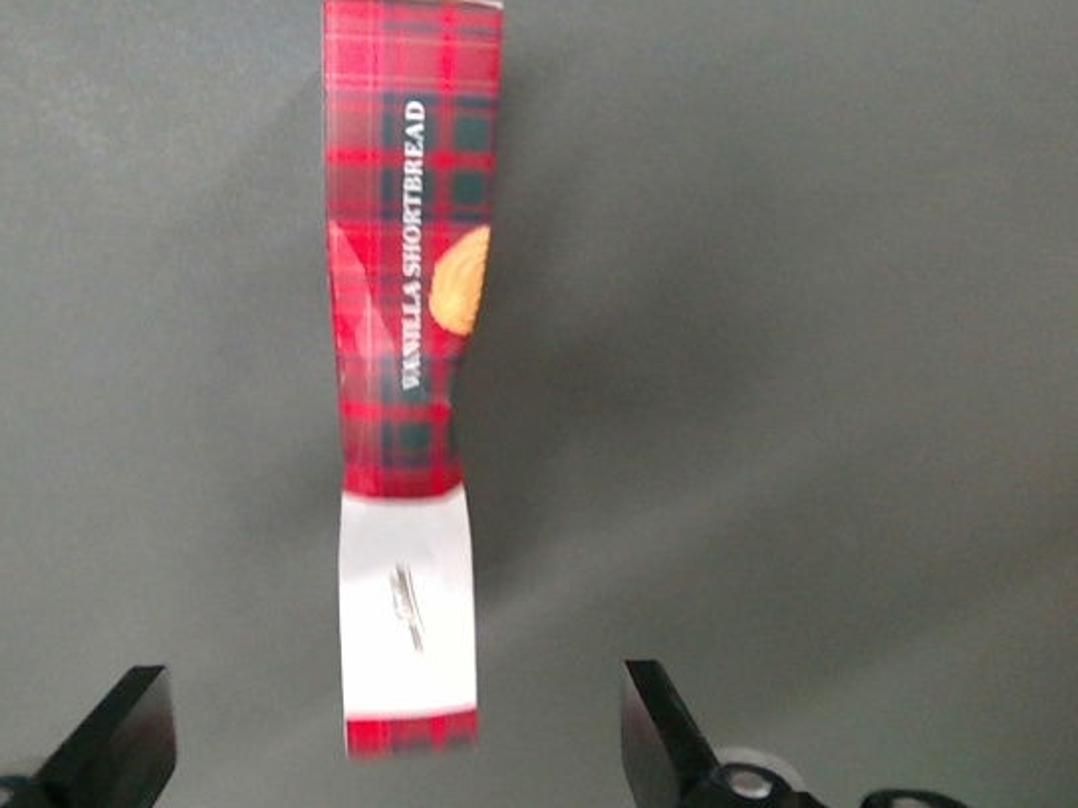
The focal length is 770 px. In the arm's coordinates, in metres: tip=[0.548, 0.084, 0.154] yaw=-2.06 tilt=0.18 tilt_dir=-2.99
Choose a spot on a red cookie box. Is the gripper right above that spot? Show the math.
Red cookie box: pixel (409, 350)
Where the gripper would land: (382, 550)
Error right in the picture ~ 0.010 m
Error up in the picture ~ 0.056 m
Picture right, in the arm's axes = (cos(yaw), sin(yaw)) = (cos(-2.06), sin(-2.06)) = (-0.470, -0.883)
Picture up, in the arm's axes = (-sin(yaw), cos(yaw)) = (0.883, -0.470)
Move = error right * picture right + error up * picture up = 0.010 * (-0.470, -0.883) + 0.056 * (0.883, -0.470) = (0.045, -0.035) m
Goal = tip + move = (0.548, 0.084) + (0.045, -0.035) = (0.593, 0.049) m
Length of the move = sqrt(0.045**2 + (-0.035)**2) = 0.057 m
Lined up (within 0.02 m)? 0.057 >= 0.02, so no
